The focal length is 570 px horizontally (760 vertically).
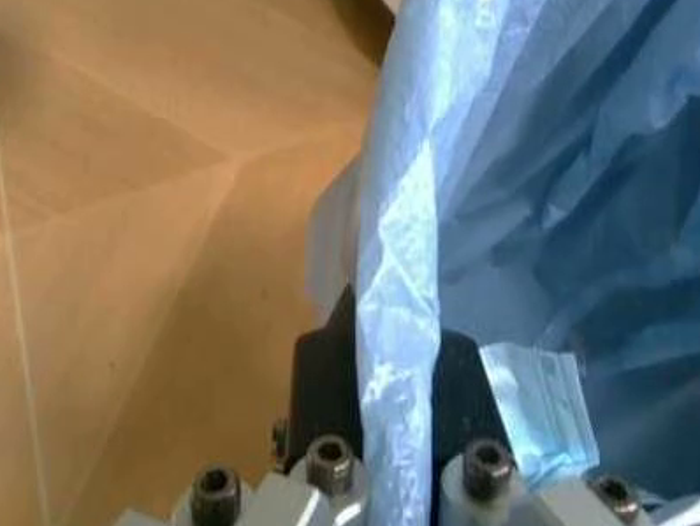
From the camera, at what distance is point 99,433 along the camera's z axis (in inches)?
15.88

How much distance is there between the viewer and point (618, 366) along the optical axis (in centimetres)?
24.1

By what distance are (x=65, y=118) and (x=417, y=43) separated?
1.558ft

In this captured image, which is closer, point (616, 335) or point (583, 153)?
point (583, 153)

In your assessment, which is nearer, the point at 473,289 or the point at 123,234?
the point at 473,289

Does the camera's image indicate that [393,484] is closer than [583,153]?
Yes

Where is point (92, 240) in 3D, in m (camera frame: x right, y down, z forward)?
(-0.211, -0.014, 0.459)

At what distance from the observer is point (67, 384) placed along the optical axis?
414 mm

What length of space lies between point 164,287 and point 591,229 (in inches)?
13.12

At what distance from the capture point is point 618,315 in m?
0.237

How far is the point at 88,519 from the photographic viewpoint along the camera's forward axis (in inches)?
15.01

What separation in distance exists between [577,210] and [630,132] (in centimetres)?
3.3

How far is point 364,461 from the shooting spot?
0.093 m

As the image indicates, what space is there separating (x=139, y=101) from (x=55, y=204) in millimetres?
104

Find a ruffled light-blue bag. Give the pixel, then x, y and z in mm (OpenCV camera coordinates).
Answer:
(597, 157), at (85, -27, 203)

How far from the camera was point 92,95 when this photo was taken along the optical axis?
51.0 cm

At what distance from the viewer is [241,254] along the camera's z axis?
0.473 m

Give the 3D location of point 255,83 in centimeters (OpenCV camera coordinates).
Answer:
(-8.9, -12.5, 54.0)
